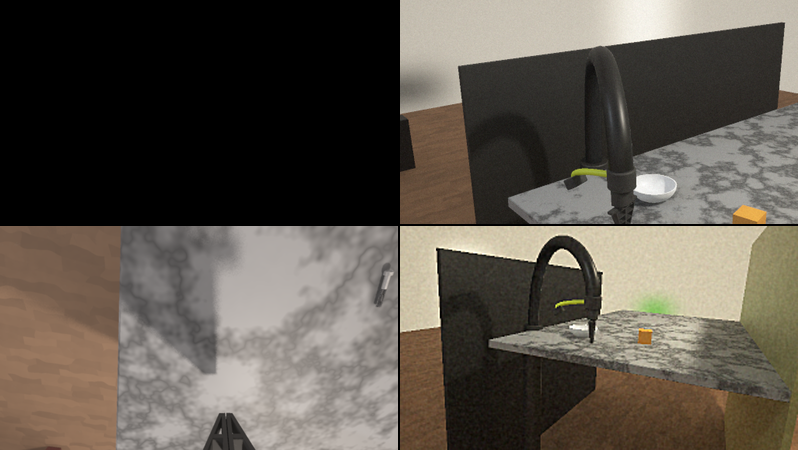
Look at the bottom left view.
For a straight-on approach to the bolt, shift the end effector 9 cm right and 9 cm up.
